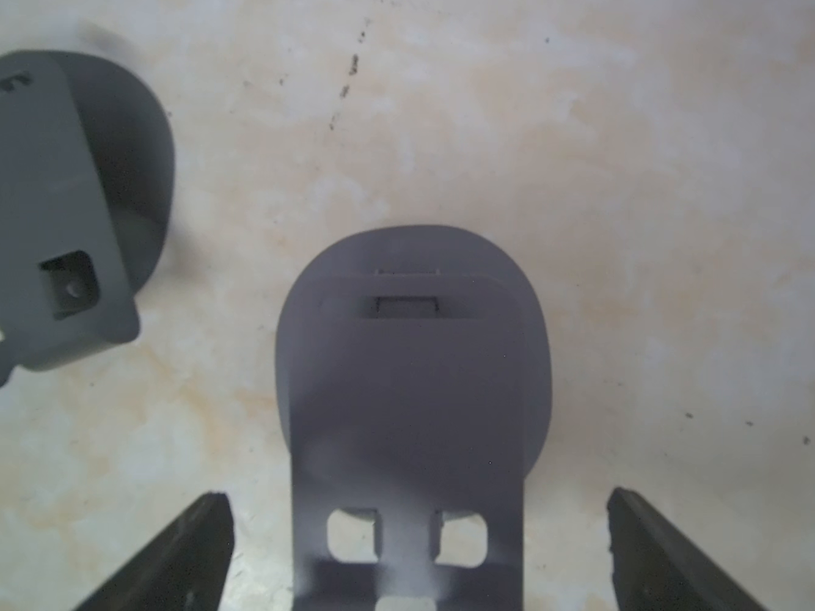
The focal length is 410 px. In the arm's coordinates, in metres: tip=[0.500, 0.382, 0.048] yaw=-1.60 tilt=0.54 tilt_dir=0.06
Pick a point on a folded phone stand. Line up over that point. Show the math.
Folded phone stand: at (409, 386)
Going straight down, the gripper lands at: (425, 487)
Gap right in the picture ~ -0.004 m
Gap up in the picture ~ 0.023 m
Picture right, in the arm's axes = (cos(yaw), sin(yaw)) = (cos(-1.60), sin(-1.60)) = (-0.029, -1.000)
Picture up, in the arm's axes = (-sin(yaw), cos(yaw)) = (1.000, -0.029)
Move = gap right * picture right + gap up * picture up = -0.004 * (-0.029, -1.000) + 0.023 * (1.000, -0.029) = (0.023, 0.003) m
Goal = tip + move = (0.500, 0.382) + (0.023, 0.003) = (0.523, 0.385) m
Length of the move = sqrt(0.023**2 + 0.003**2) = 0.023 m
Lined up before the move (within 0.02 m)? 0.023 >= 0.02, so no
